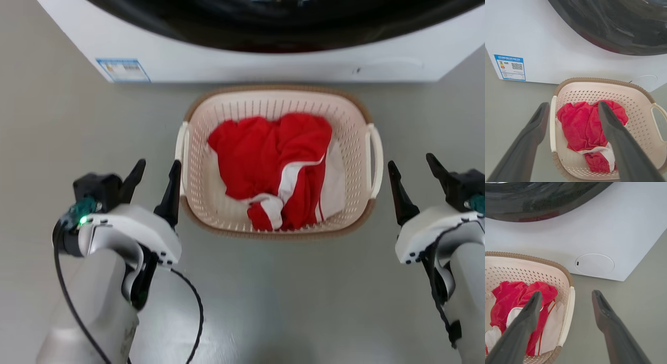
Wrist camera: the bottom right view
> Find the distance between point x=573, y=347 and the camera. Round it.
It's roughly 34 cm from the lens.
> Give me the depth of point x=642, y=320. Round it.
About 39 cm from the camera.
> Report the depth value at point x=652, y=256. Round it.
Its depth is about 52 cm.
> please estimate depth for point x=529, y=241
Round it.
I'd estimate 33 cm.
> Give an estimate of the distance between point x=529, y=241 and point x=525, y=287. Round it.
Around 13 cm, point to point.
